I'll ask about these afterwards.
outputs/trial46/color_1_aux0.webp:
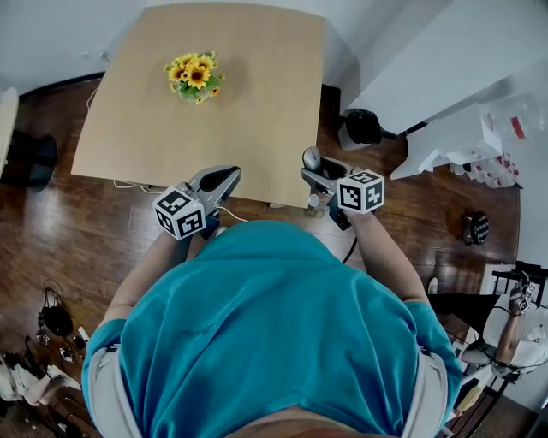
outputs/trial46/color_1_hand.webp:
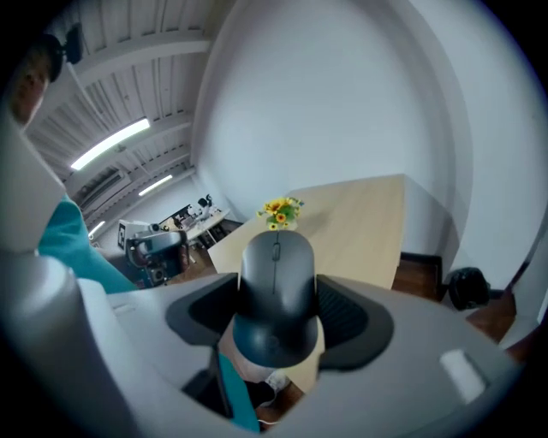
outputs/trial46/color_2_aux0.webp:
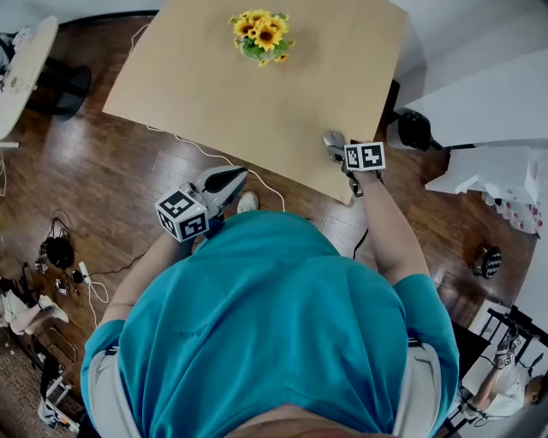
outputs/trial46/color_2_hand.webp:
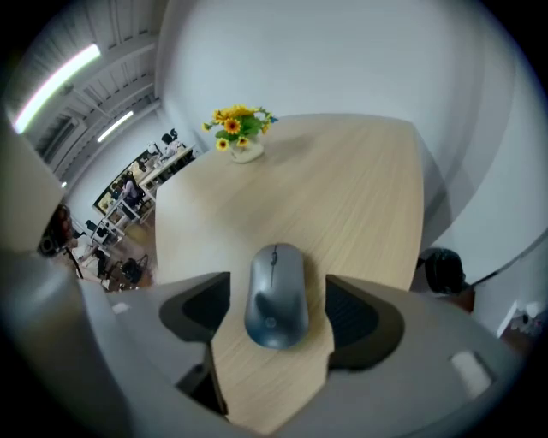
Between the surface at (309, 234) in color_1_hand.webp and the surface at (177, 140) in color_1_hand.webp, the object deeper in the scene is the surface at (177, 140) in color_1_hand.webp.
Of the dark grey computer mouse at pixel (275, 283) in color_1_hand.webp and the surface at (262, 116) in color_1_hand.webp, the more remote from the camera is the surface at (262, 116) in color_1_hand.webp.
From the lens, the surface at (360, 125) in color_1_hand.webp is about 60.6 cm away.
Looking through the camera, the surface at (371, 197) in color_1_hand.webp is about 53.8 cm away.
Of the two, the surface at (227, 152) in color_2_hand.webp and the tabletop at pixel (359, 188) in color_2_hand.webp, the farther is the surface at (227, 152) in color_2_hand.webp.
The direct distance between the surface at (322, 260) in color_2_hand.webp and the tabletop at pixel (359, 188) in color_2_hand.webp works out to 14.3 cm.
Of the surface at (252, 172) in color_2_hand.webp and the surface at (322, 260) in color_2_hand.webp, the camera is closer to the surface at (322, 260) in color_2_hand.webp.
